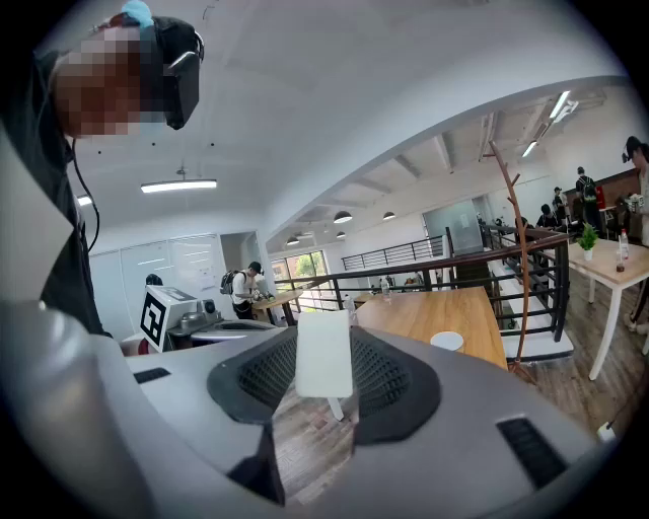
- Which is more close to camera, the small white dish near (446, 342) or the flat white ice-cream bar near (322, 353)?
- The flat white ice-cream bar, I think.
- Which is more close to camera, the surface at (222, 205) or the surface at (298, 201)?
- The surface at (298, 201), I think.
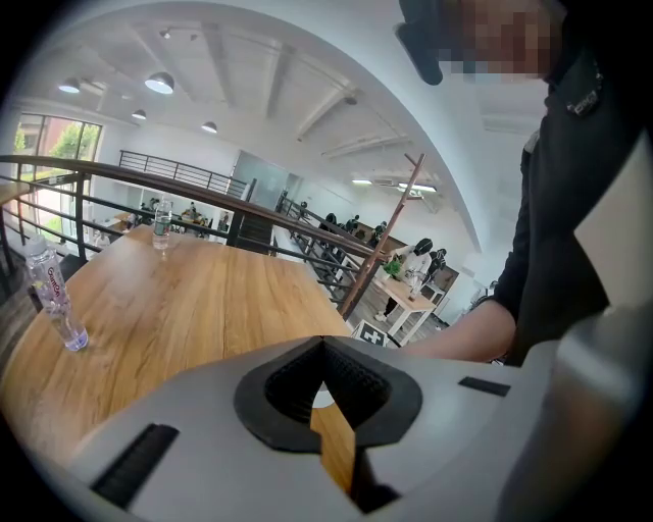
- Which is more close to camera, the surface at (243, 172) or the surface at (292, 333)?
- The surface at (292, 333), I think.
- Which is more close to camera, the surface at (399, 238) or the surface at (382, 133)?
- The surface at (382, 133), I think.
